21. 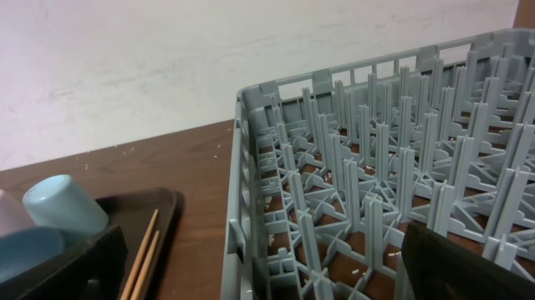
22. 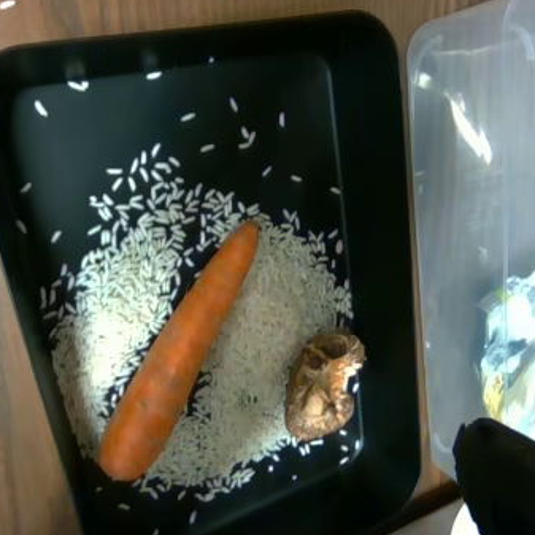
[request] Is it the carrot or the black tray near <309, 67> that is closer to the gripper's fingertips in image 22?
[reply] The carrot
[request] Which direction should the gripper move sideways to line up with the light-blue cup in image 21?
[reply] Left
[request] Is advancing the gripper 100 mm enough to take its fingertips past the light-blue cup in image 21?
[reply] No
